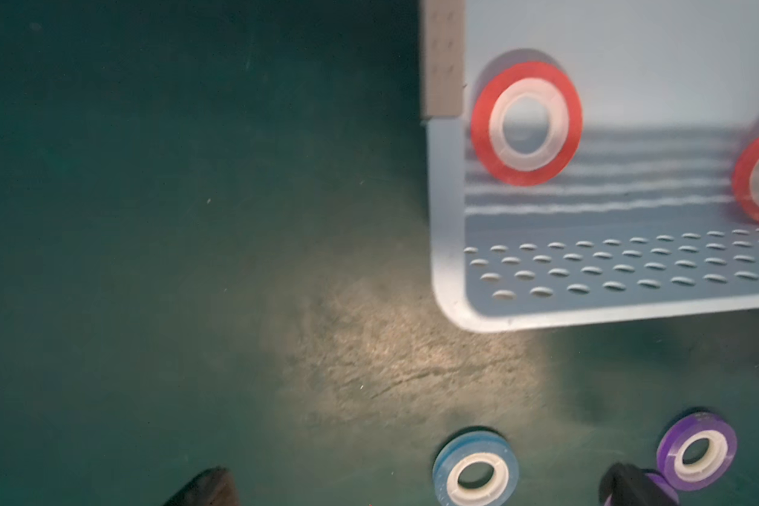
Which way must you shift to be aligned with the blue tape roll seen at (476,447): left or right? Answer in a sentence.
Relative to my fingers, the blue tape roll seen at (476,447) is on my right.
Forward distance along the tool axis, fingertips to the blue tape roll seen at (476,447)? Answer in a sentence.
Ignoring sideways offset, the blue tape roll seen at (476,447) is ahead of the fingertips along the gripper's pointing direction by 4.1 inches.
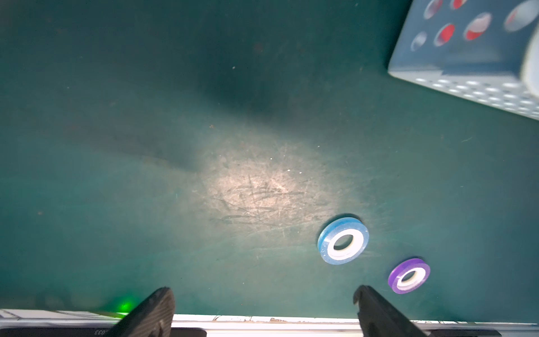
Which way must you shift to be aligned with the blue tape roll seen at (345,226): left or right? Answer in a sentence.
Relative to my fingers, the blue tape roll seen at (345,226) is on my right.
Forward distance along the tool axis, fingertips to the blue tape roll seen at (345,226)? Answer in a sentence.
Ignoring sideways offset, the blue tape roll seen at (345,226) is ahead of the fingertips along the gripper's pointing direction by 3.4 inches.
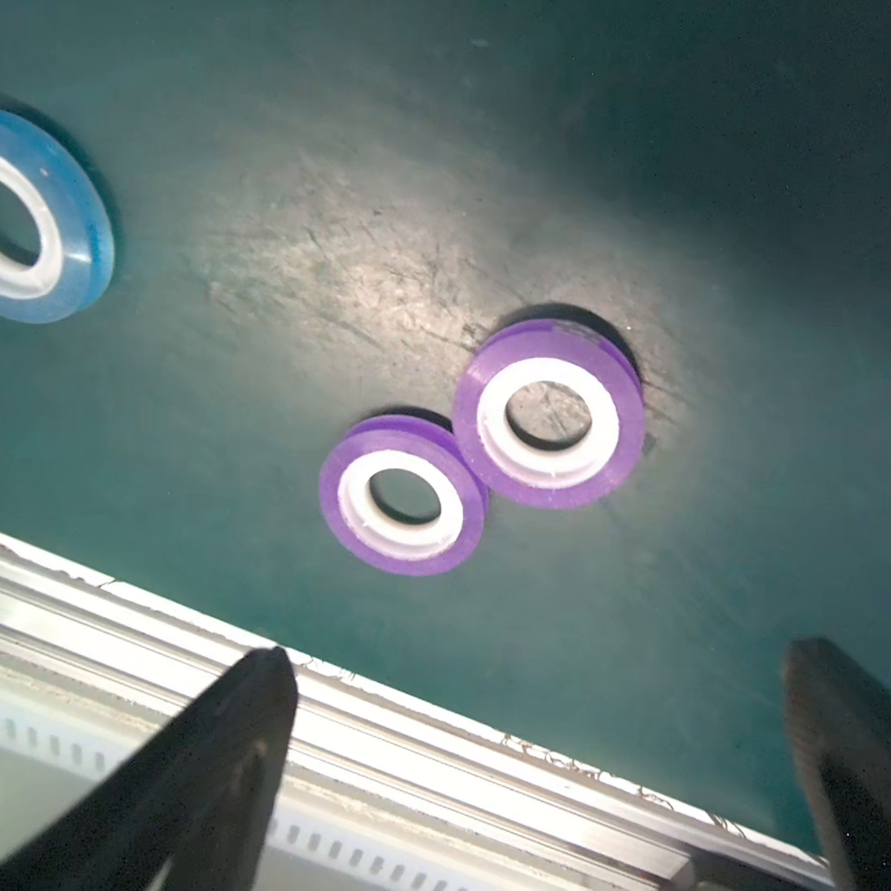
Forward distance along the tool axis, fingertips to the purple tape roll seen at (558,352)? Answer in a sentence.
Ignoring sideways offset, the purple tape roll seen at (558,352) is ahead of the fingertips along the gripper's pointing direction by 2.8 inches.
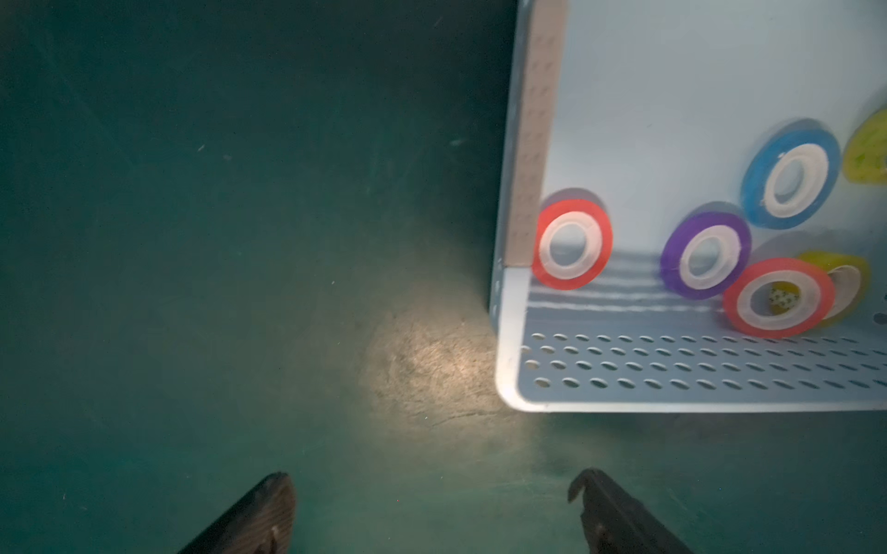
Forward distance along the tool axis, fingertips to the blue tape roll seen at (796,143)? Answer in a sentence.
Ignoring sideways offset, the blue tape roll seen at (796,143) is ahead of the fingertips along the gripper's pointing direction by 5.9 inches.
